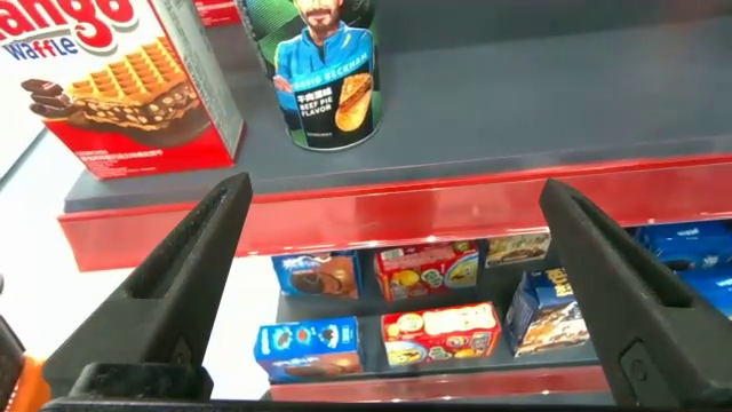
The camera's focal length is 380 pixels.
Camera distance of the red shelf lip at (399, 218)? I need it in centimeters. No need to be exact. 21 cm
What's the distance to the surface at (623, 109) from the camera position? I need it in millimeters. 223 mm
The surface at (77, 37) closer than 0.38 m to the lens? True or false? True
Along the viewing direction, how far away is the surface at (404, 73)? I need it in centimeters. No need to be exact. 26 cm
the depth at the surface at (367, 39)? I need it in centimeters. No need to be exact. 19 cm
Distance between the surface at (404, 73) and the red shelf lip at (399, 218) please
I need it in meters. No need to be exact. 0.11 m
